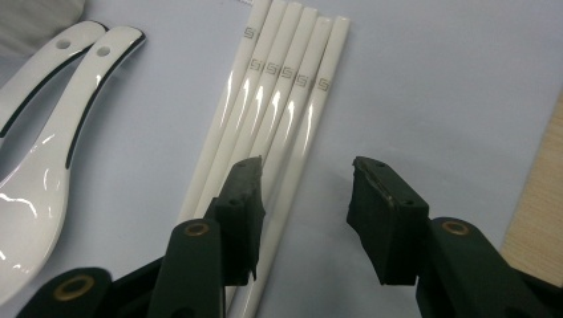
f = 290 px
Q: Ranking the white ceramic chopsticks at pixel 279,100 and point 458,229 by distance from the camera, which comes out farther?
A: the white ceramic chopsticks at pixel 279,100
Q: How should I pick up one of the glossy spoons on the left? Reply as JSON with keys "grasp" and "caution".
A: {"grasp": "close the jaws across the narrow handle", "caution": "use light force, the glossy surface may slip or chip"}
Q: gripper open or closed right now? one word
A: Open
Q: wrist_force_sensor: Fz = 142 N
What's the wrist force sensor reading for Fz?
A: The wrist force sensor reads 142 N for Fz.
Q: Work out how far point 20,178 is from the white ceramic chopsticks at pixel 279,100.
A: 11.6 cm
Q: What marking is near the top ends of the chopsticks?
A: Small square spiral-like motif
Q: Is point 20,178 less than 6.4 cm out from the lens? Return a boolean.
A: false
